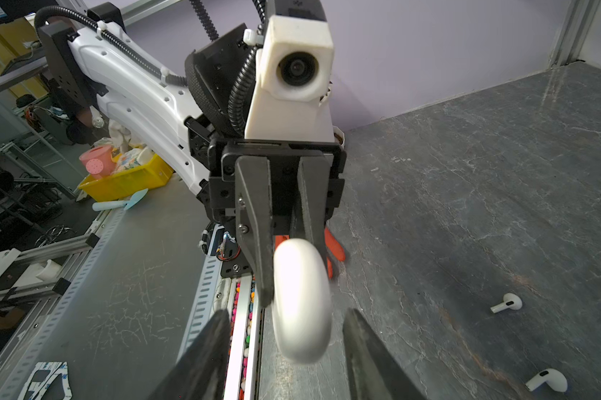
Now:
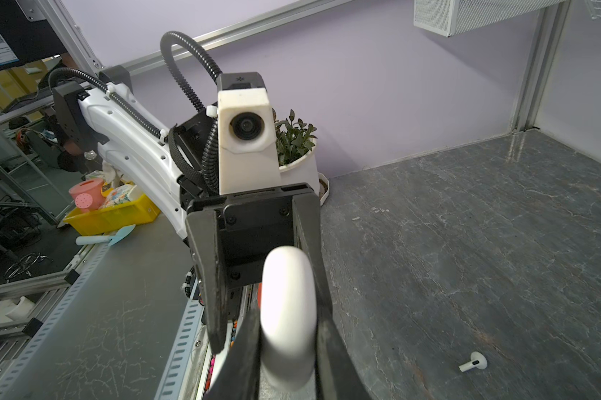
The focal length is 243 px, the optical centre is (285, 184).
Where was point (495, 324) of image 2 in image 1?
[531, 266]
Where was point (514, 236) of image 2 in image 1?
[553, 176]
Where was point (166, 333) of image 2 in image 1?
[186, 287]
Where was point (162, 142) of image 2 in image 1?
[163, 82]
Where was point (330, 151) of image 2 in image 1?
[344, 102]
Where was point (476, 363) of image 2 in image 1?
[510, 304]
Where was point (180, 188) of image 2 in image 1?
[188, 131]
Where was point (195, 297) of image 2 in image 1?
[213, 253]
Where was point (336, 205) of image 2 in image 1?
[353, 157]
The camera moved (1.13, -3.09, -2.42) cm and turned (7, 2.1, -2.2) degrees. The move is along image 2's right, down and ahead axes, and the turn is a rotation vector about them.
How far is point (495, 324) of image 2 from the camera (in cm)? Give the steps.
Match in image 1: (531, 266)
Lens distortion: small, but non-square pixels can throw off triangulation
Estimated depth ≈ 32.5 cm
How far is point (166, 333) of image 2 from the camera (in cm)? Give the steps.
Match in image 1: (186, 287)
Lens distortion: small, but non-square pixels can throw off triangulation
Estimated depth ≈ 45.3 cm
